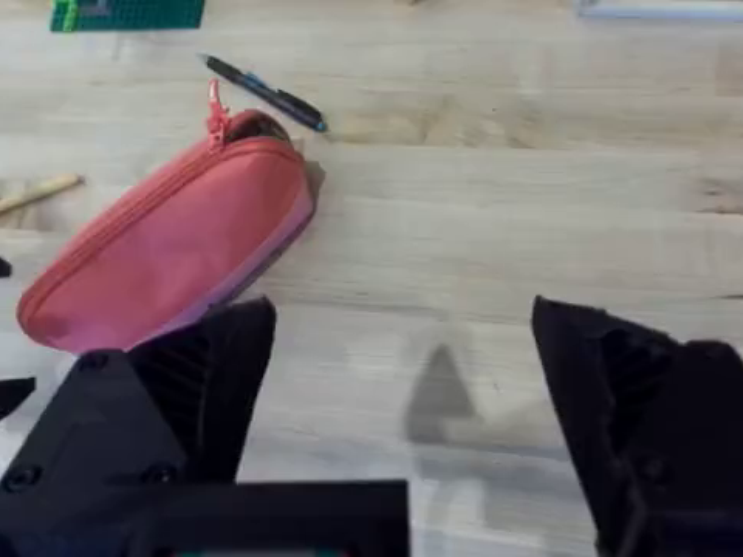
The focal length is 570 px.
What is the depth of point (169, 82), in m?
0.514
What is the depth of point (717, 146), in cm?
40.7
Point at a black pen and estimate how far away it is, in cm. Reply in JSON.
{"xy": [277, 98], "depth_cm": 47.9}
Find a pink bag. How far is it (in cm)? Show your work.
Pixel: (178, 246)
Edges: (119, 199), (228, 296)
Span in the image = √((228 − 119)² + (296 − 199)²) = 146 px
Physical span ≈ 10.2 cm
Distance = focal length × physical span / span in the image = 570 × 10.2 / 146 = 39.8 cm
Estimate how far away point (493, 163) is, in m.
0.437
